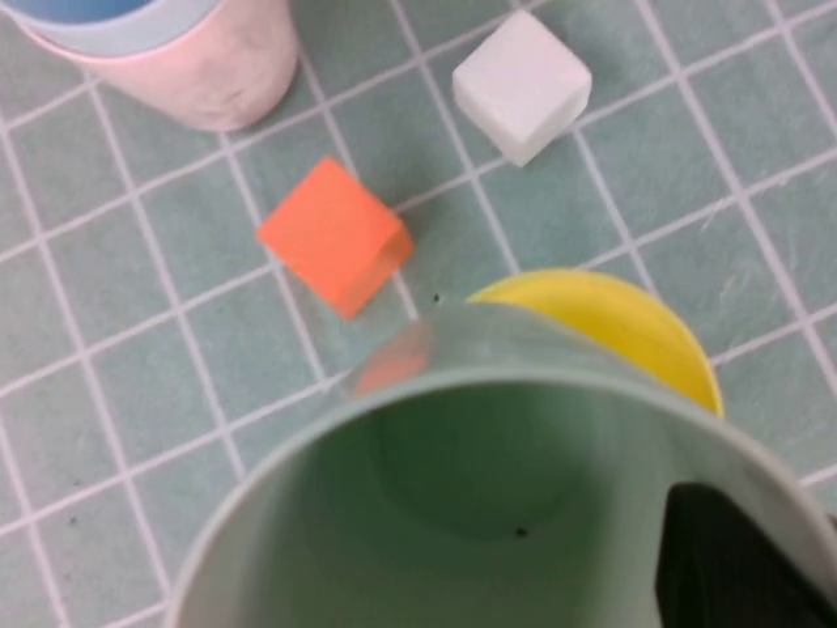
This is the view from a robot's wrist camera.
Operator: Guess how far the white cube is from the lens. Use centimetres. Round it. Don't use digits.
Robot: twenty-eight centimetres
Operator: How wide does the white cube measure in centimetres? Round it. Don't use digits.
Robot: four centimetres
